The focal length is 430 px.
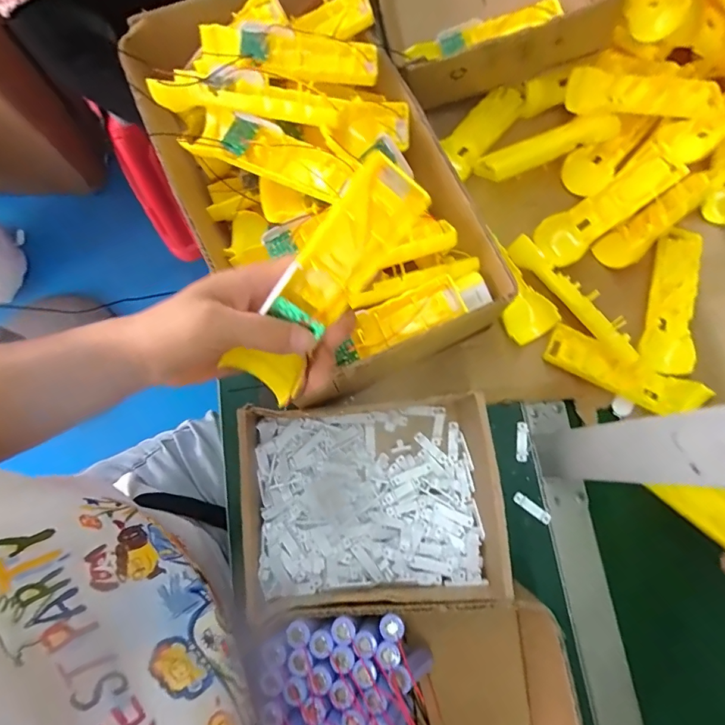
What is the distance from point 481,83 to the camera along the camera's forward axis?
45.9 cm

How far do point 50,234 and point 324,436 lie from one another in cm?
132.8

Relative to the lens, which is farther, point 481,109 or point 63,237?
point 63,237

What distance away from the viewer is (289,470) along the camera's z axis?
38.6 cm

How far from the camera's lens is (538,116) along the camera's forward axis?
49.6 cm

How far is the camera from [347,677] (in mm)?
311

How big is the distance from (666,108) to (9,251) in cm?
141.8

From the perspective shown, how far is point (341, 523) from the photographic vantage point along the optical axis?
38.4 cm

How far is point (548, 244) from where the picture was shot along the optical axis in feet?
1.475

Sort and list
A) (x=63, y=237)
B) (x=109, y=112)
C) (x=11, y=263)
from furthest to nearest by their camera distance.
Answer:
(x=63, y=237) > (x=11, y=263) > (x=109, y=112)

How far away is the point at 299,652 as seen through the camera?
1.032 ft

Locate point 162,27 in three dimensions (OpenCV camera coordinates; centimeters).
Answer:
(-20.3, -34.1, 43.4)

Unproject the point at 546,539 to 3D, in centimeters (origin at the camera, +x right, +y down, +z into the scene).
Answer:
(17.4, 16.8, 40.4)

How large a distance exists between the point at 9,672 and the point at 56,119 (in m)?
1.396

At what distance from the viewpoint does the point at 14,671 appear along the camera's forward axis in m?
0.178

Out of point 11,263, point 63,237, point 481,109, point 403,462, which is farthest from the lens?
point 63,237

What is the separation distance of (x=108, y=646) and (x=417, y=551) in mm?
239

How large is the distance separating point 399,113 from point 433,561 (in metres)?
0.417

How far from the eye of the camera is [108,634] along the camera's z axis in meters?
0.221

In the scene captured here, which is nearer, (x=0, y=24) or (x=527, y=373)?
(x=527, y=373)

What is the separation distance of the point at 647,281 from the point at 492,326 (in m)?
0.175

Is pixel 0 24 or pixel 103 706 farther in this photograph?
pixel 0 24

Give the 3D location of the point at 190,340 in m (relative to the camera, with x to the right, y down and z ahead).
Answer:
(-0.098, -0.013, 0.241)
